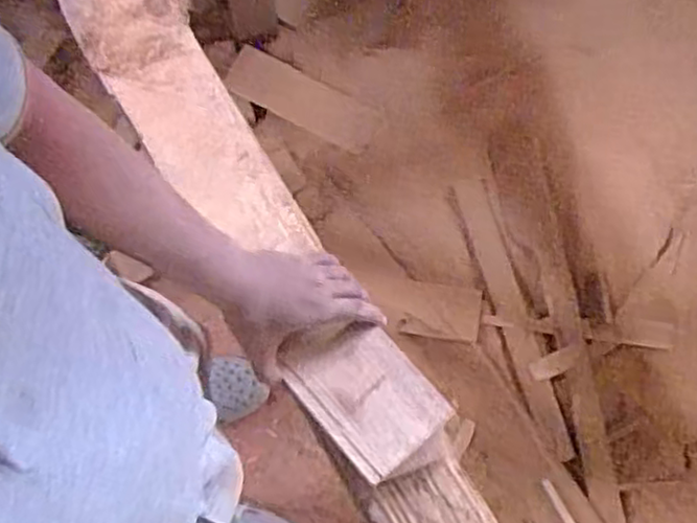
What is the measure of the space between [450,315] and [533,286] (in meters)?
0.19

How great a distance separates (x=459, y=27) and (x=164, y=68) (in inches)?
41.05

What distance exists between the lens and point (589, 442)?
59.74 inches

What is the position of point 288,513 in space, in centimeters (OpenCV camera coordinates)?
(-12.4, 52.5, 157.0)

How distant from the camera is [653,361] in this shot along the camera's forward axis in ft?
5.04

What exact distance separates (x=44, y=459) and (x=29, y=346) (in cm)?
5.0

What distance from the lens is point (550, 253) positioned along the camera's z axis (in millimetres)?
1628

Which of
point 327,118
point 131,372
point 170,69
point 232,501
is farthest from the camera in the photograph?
point 327,118

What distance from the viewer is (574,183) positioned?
5.504 ft

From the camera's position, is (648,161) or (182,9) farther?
(648,161)

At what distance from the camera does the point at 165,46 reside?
3.085 ft

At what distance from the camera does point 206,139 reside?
36.29 inches

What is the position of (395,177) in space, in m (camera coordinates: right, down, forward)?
(0.109, -0.194, 1.713)

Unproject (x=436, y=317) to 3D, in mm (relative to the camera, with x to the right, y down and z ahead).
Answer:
(190, 121, 1600)

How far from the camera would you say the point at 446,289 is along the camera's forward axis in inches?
64.10

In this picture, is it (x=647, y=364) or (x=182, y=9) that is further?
(x=647, y=364)

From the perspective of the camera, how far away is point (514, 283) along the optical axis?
161.3 centimetres

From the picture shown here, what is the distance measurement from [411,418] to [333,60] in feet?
3.96

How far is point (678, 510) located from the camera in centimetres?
146.5

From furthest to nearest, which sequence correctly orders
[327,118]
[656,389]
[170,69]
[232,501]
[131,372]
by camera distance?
[327,118], [656,389], [170,69], [232,501], [131,372]

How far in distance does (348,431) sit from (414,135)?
3.621 feet

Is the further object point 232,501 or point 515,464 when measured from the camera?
point 515,464

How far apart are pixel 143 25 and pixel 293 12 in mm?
907
